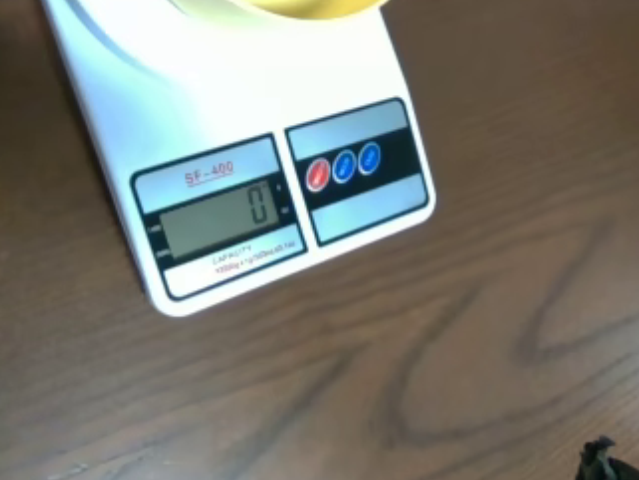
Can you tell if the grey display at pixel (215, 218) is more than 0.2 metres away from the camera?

yes

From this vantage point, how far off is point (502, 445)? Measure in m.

0.348 metres

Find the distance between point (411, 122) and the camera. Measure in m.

0.324 metres

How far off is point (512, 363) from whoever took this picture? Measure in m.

0.358 metres

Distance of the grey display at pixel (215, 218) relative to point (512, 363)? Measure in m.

0.187 metres

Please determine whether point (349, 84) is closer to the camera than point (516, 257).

yes

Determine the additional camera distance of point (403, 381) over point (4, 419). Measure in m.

0.084 metres

